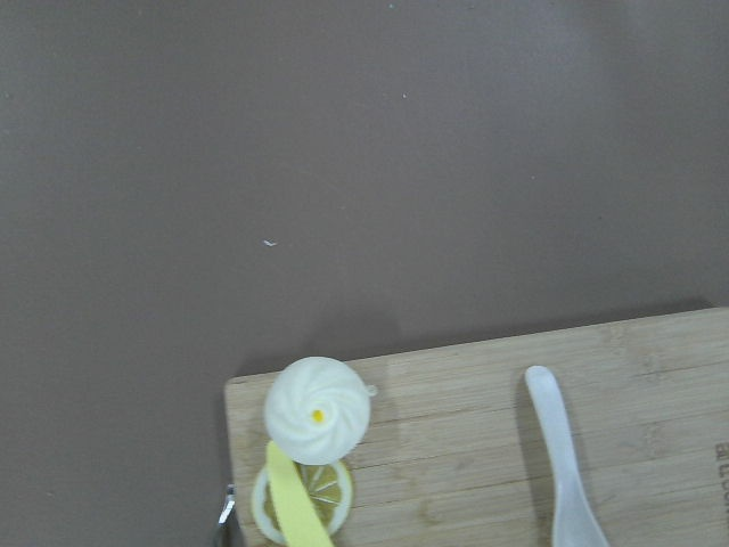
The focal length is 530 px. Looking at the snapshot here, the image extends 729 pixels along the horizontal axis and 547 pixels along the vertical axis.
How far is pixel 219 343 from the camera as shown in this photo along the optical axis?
0.33 m

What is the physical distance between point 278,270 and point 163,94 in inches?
5.33

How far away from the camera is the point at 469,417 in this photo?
0.33m

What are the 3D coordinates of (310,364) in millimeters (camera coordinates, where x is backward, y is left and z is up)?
(-297, 31, -49)

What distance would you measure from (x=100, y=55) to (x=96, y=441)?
0.799ft

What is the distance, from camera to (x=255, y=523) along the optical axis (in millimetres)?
313

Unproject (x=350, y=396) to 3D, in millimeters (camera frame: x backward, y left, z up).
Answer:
(-290, 8, -65)

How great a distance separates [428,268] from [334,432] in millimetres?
123

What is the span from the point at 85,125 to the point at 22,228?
7.5 cm

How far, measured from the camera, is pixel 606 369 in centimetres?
33.5

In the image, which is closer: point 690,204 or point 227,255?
point 227,255

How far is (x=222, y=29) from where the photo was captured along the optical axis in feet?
1.13

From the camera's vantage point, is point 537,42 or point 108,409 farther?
point 537,42

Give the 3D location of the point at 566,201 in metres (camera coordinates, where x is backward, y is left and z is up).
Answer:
(-0.356, -0.135, 0.051)

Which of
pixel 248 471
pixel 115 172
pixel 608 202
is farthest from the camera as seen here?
pixel 608 202

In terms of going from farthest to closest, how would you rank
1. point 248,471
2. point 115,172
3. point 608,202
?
1. point 608,202
2. point 115,172
3. point 248,471

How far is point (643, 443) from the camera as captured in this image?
0.33m

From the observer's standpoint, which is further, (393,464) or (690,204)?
(690,204)

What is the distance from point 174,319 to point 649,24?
0.38 metres

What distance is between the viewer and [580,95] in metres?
0.36

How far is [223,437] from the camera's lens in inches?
12.99

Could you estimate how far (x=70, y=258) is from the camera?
0.33 m

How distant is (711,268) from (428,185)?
0.20 m
